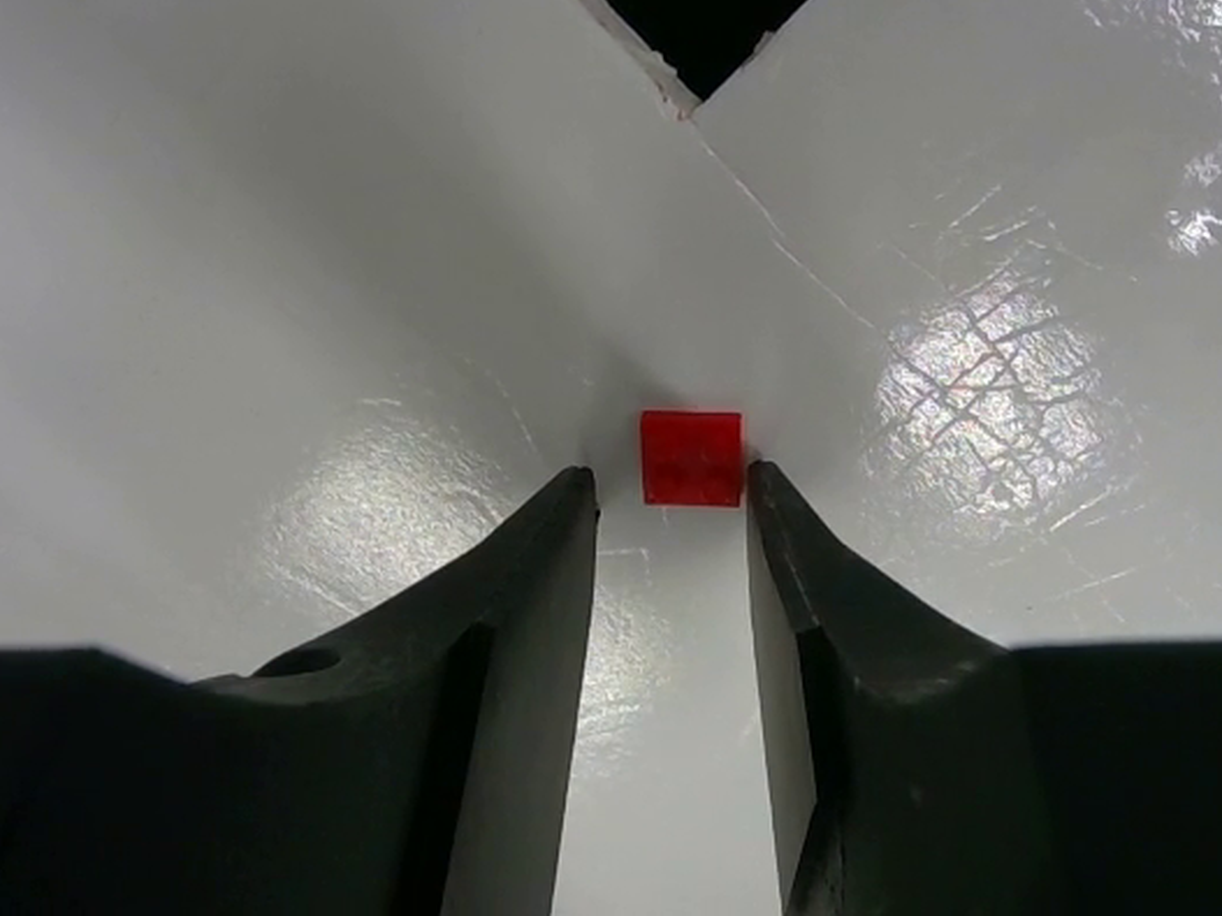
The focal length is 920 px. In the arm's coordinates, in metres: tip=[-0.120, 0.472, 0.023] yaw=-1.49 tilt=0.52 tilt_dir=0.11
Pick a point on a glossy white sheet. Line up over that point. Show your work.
Glossy white sheet: at (1046, 249)
Where the gripper would land: (671, 476)
Offset right in the image ≈ 0.056 m
Offset up in the image ≈ 0.039 m
Image right, in the arm's axes = (cos(yaw), sin(yaw)) = (cos(-1.49), sin(-1.49)) = (0.081, -0.997)
Image up, in the arm's axes = (-sin(yaw), cos(yaw)) = (0.997, 0.081)
Move = offset right × image right + offset up × image up = 0.056 × (0.081, -0.997) + 0.039 × (0.997, 0.081) = (0.043, -0.053) m
New position = tip + move = (-0.120, 0.472) + (0.043, -0.053) = (-0.077, 0.419) m
Distance to move = √(0.043² + (-0.053)²) = 0.068 m
Lined up already (within 0.02 m)? 0.068 ≥ 0.02, so no
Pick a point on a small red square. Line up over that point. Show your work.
Small red square: at (689, 451)
Where the gripper would land: (671, 476)
Offset right in the image ≈ 0.003 m
Offset up in the image ≈ 0.005 m
Image right, in the arm's axes = (cos(yaw), sin(yaw)) = (cos(-1.49), sin(-1.49)) = (0.081, -0.997)
Image up, in the arm's axes = (-sin(yaw), cos(yaw)) = (0.997, 0.081)
Move = offset right × image right + offset up × image up = 0.003 × (0.081, -0.997) + 0.005 × (0.997, 0.081) = (0.005, -0.003) m
New position = tip + move = (-0.120, 0.472) + (0.005, -0.003) = (-0.115, 0.469) m
Distance to move = √(0.005² + (-0.003)²) = 0.006 m
Lined up already (within 0.02 m)? 0.006 < 0.02, so yes
